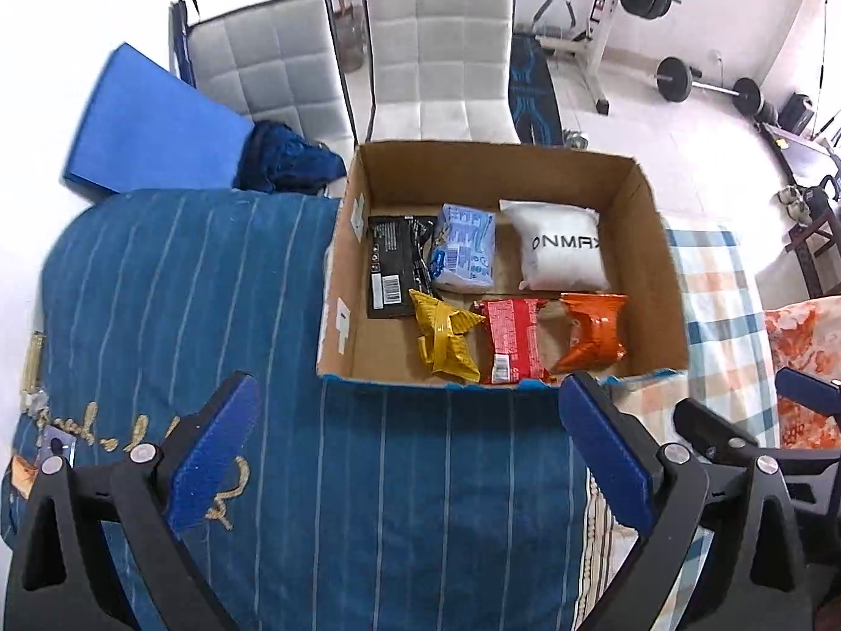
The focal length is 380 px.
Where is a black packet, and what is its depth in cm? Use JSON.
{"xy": [399, 239], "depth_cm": 40.9}
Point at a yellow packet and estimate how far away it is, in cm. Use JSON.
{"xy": [443, 350], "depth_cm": 33.6}
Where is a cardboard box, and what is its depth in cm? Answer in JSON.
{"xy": [392, 176], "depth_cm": 41.6}
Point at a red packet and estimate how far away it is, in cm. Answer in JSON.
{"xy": [511, 319], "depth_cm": 36.1}
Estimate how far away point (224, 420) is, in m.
0.09
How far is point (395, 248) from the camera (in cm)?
40.6
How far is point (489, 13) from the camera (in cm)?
76.0
